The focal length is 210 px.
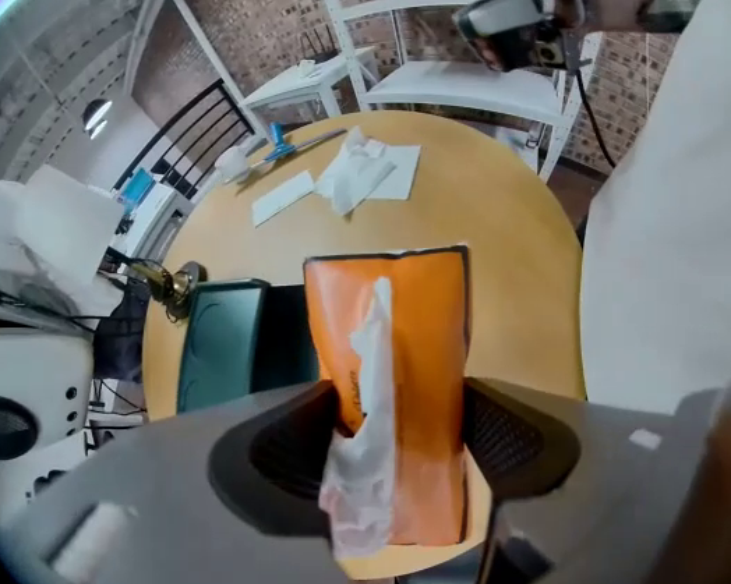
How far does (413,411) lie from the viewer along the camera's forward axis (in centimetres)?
6.7

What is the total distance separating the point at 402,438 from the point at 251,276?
12.11 inches

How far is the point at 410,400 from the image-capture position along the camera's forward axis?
0.219ft

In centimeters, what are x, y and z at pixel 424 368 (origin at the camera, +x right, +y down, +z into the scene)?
(1.9, 2.6, 6.6)

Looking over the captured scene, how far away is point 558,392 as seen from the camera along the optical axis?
149 mm

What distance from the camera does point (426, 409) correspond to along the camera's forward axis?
67 millimetres

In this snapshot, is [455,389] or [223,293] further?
[223,293]

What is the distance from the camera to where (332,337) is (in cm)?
7.5

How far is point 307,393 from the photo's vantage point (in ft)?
0.23

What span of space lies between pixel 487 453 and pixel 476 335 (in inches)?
6.00

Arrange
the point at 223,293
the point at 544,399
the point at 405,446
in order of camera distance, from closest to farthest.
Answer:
the point at 544,399 < the point at 405,446 < the point at 223,293

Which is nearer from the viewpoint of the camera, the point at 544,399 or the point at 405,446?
the point at 544,399

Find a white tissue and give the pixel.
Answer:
[360,470]

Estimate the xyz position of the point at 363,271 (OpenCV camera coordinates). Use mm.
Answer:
(-1, -7, 71)

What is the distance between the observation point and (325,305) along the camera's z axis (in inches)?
2.95

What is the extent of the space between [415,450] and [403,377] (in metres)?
0.03

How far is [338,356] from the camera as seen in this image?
0.07 metres

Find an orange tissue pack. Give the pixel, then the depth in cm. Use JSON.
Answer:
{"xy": [410, 342], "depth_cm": 6.6}
